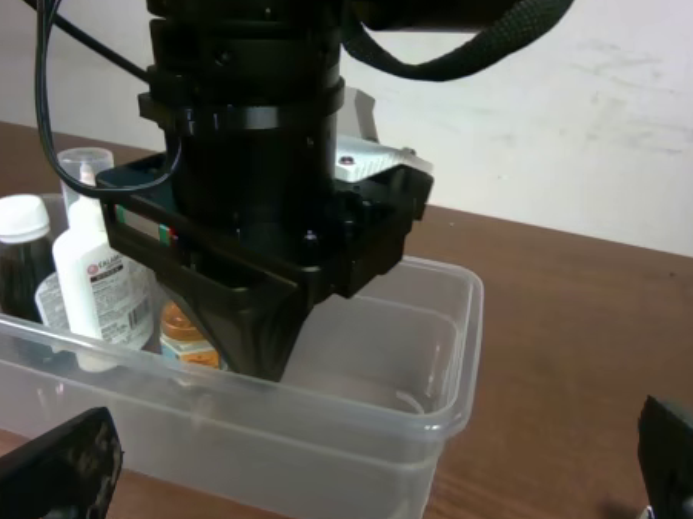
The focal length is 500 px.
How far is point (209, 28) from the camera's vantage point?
0.129m

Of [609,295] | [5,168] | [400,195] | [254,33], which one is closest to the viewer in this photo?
[254,33]

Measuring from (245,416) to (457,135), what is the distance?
1.528 ft

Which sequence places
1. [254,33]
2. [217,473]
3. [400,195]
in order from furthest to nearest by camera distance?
[217,473] > [400,195] > [254,33]

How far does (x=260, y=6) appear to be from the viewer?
0.125 meters

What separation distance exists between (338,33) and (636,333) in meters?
0.400

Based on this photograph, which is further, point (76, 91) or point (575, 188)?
point (76, 91)

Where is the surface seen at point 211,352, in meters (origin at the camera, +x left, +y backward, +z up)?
(0.082, -0.308, -0.057)

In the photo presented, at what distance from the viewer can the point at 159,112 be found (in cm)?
14.8

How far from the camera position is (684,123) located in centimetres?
49.4

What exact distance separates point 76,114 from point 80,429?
2.866ft

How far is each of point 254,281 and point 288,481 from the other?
5.20 inches

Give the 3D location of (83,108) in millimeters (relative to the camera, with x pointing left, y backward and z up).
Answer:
(422, -803, 244)

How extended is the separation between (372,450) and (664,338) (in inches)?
13.24

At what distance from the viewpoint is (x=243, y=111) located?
0.450 feet

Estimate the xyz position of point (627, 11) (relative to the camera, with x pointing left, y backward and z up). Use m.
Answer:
(-0.273, -0.469, 0.241)

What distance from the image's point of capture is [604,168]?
54.4 centimetres

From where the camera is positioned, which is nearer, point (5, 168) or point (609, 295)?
point (609, 295)

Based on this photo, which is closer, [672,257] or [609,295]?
[609,295]

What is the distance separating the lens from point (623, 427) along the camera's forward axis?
0.331m

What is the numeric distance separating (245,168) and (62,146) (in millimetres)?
785

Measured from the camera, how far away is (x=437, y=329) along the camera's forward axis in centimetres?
27.8

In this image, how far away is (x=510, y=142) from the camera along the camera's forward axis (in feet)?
1.875
